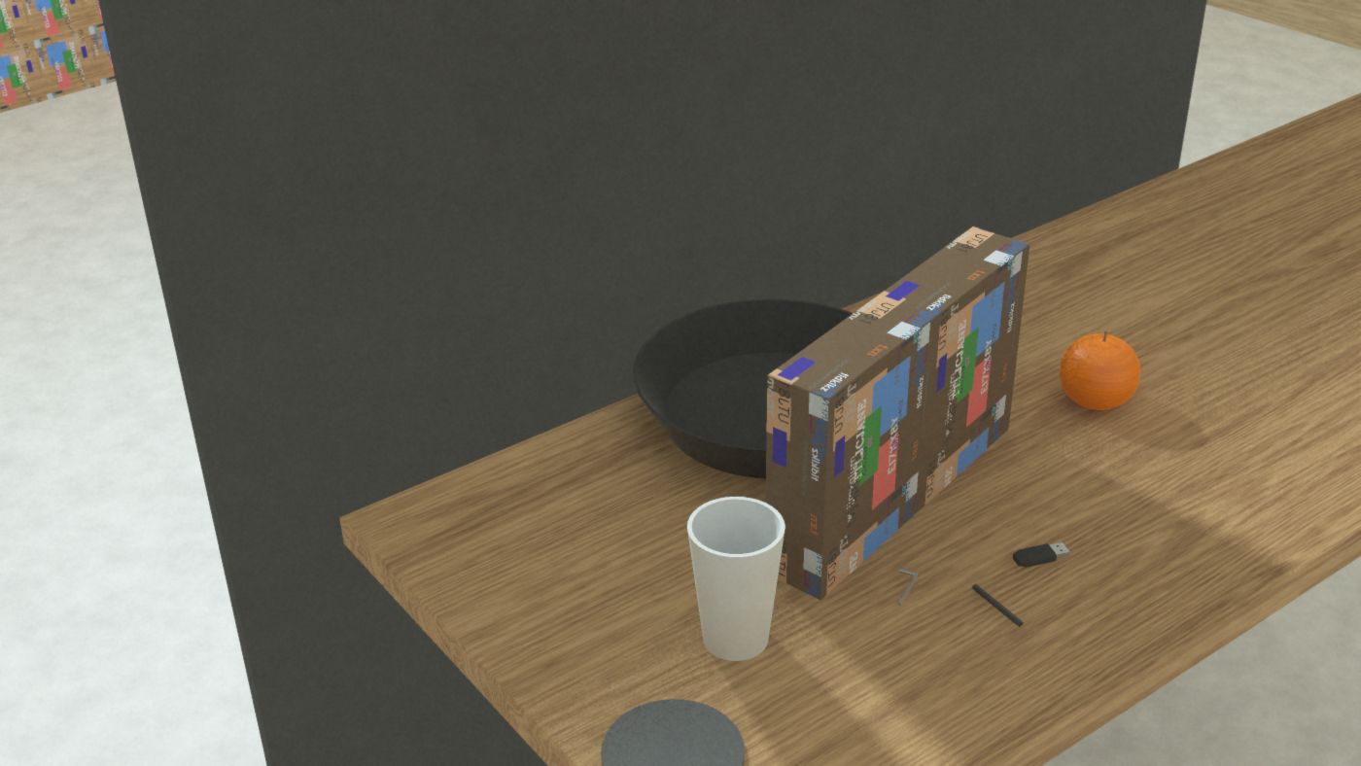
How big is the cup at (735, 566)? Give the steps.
True span ≈ 11.4 cm
Edge pixels: (735, 497), (735, 660)
Apparent span = 660 − 497 = 163 px
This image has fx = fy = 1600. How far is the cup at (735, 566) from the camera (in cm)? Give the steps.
Depth = focal length × true span ÷ apparent span = 1600 × 11.4 ÷ 163 = 111.9 cm
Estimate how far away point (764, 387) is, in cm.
141.2
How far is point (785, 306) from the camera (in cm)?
145.8
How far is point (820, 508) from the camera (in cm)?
113.4
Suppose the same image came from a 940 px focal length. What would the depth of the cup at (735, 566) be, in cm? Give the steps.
Depth = focal length × true span ÷ apparent span = 940 × 11.4 ÷ 163 = 65.7 cm
